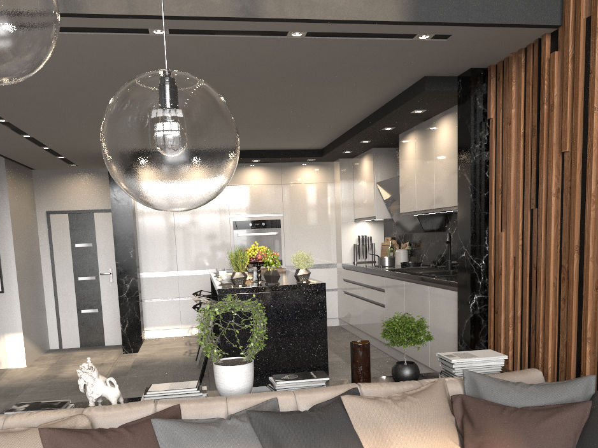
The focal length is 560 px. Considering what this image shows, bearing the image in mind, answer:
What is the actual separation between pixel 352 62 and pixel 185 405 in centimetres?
245

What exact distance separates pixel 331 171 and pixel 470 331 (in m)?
4.26

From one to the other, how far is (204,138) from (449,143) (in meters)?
4.19

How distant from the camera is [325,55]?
364 centimetres

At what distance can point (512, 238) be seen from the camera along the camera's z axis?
373cm

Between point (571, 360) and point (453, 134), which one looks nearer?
point (571, 360)

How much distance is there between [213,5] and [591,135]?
2031mm

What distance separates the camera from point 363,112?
5.35 metres

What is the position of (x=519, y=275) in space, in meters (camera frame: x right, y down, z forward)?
(1.43, 0.34, 3.64)

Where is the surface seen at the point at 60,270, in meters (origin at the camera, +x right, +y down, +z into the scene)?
(-3.53, 0.69, 8.21)

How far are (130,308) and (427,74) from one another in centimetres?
471

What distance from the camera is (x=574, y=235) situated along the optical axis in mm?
3104

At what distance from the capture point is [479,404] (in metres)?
2.44

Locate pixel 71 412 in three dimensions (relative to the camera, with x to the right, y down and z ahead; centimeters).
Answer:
(-102, 84, 239)

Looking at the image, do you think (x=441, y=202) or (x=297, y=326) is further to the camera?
(x=441, y=202)

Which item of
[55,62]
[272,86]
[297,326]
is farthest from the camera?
[297,326]

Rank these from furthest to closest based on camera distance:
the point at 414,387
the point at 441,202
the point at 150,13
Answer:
the point at 441,202
the point at 150,13
the point at 414,387

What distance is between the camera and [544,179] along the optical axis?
11.2 feet

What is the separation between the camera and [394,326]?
3.01m

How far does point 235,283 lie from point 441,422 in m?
2.56

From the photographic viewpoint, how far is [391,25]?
3.19m

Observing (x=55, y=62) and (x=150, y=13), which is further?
(x=55, y=62)

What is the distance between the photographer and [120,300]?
7031 mm
